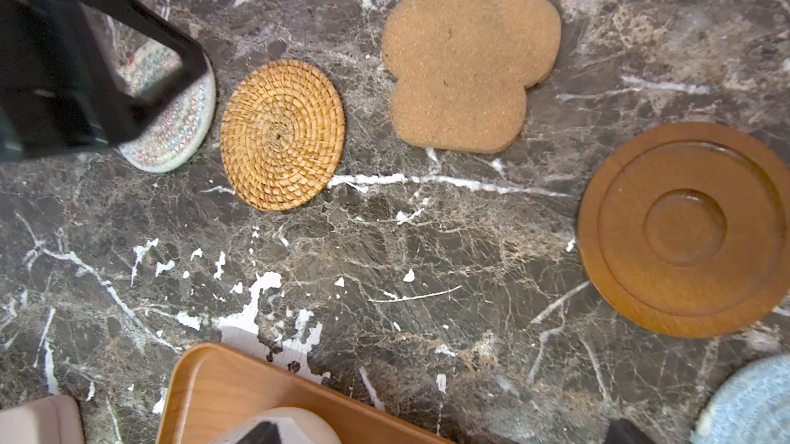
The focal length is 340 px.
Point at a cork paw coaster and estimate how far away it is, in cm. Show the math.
Location: (471, 37)
Edges: (382, 52), (557, 52)
Size in pixels = 557 − 382 = 175 px
Physical size ≈ 11.5 cm
Depth = focal length × physical size / size in pixels = 340 × 11.5 / 175 = 22.3 cm
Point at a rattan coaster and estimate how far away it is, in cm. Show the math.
Location: (282, 122)
Edges: (282, 60), (282, 209)
Size in pixels = 209 − 60 = 149 px
Physical size ≈ 10.6 cm
Depth = focal length × physical size / size in pixels = 340 × 10.6 / 149 = 24.2 cm
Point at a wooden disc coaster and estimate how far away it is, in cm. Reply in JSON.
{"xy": [694, 224], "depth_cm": 18.4}
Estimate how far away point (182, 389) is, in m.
0.26
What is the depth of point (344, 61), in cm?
24.5
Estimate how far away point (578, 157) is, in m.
0.20
